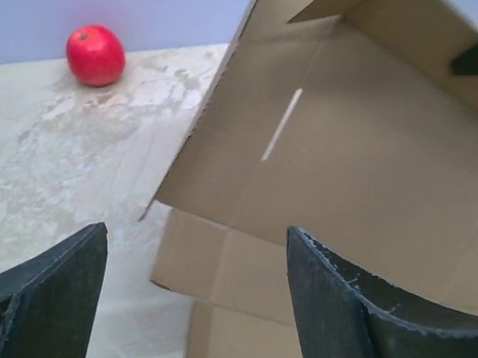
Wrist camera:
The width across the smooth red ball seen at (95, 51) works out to 2.9 inches.
